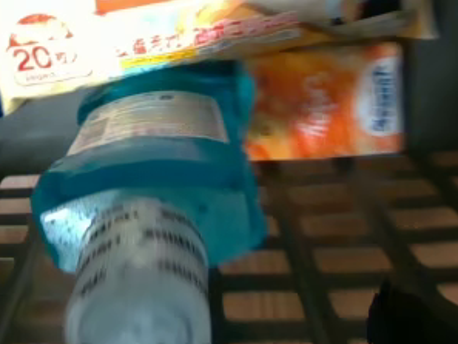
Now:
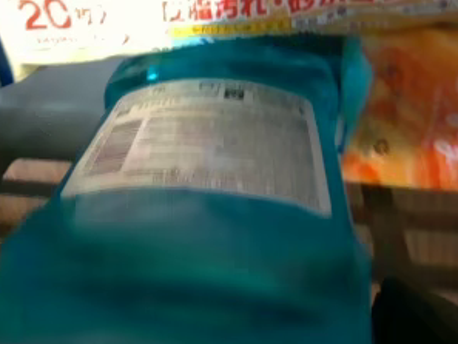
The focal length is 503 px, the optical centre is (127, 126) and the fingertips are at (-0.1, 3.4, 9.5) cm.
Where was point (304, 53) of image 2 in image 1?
[210, 75]
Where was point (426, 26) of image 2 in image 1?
[279, 50]
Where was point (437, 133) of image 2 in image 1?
[296, 117]
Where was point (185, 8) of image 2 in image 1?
[130, 47]
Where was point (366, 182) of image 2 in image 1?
[260, 159]
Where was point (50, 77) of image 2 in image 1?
[31, 112]
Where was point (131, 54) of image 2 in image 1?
[94, 84]
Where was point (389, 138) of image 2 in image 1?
[269, 124]
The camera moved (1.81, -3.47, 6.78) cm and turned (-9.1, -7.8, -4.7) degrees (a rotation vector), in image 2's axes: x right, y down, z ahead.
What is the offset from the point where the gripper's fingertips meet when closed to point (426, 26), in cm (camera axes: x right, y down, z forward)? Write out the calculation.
In image 1: (279, 50)
Lens distortion: small
With the camera's turn undone = (279, 50) rotated by (9.1, 7.8, 4.7) degrees = (375, -24)
Disparity in x = 375 − 426 = -51 px
Pixels from centre = 375 − 127 = 248 px
Depth = (focal length × move right − pixels from centre × move ahead) / disparity = (503 × 1.81 − 248 × 6.78) / (-51) = (910.43 − 1681.44) / (-51) = -771.01 / (-51) = 15.1 cm
Right of the camera = (x − centre x) × depth / focal length = (426 − 127) × 15.1 / 503 = 9.0 cm
Down from the camera = (y − centre y) × depth / focal length = (26 − 126) × 15.1 / 503 = -3.0 cm
From the fingertips = (right, down, depth) − fingertips = (9.0, -3.0, 15.1) − (-0.1, 3.4, 9.5) = (9.1, -6.4, 5.6) cm
Between the fingers? no
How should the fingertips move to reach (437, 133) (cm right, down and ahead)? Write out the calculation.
In image 1: (296, 117)
Lens distortion: small
With the camera's turn undone = (296, 117) rotated by (9.1, 7.8, 4.7) degrees = (383, 51)
Disparity in y = 51 − 133 = -82 px
Pixels from centre = 51 − 126 = -75 px
Depth = (focal length × move down − pixels from centre × move ahead) / disparity = (503 × (-3.47) − (-75) × 6.78) / (-82) = (-1745.41 − (-508.5)) / (-82) = -1236.91 / (-82) = 15.1 cm
Right of the camera = (x − centre x) × depth / focal length = (437 − 127) × 15.1 / 503 = 9.3 cm
Down from the camera = (y − centre y) × depth / focal length = (133 − 126) × 15.1 / 503 = 0.2 cm
From the fingertips = (right, down, depth) − fingertips = (9.3, 0.2, 15.1) − (-0.1, 3.4, 9.5) = (9.4, -3.2, 5.6) cm
Between the fingers? no
